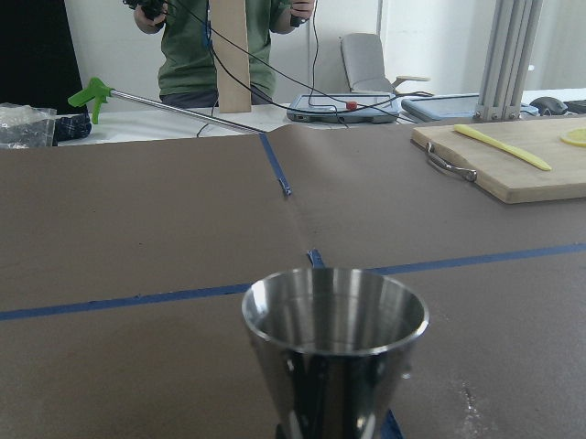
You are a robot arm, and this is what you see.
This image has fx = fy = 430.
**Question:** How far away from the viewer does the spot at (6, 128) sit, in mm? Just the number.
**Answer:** 838

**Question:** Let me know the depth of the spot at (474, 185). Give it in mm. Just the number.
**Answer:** 473

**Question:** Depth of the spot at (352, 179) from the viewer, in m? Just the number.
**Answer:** 0.493

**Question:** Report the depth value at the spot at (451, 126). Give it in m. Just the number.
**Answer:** 0.624

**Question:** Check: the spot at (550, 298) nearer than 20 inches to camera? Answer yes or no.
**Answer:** yes

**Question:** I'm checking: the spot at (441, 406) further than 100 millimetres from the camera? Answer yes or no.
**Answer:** yes

